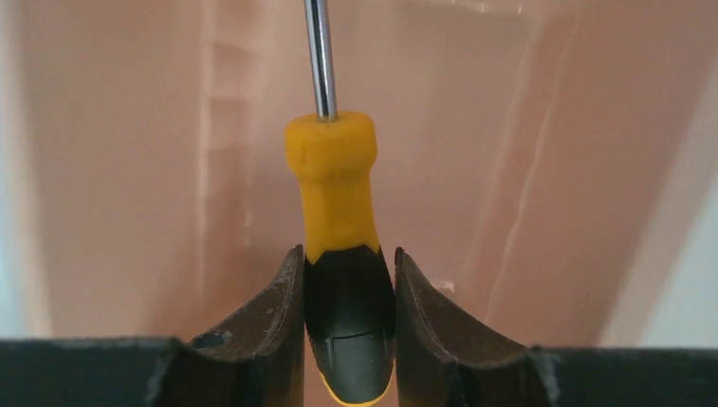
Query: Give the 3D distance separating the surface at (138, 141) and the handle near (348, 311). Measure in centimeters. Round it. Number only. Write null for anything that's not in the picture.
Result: 14
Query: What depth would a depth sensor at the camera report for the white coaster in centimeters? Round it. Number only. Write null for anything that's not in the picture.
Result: null
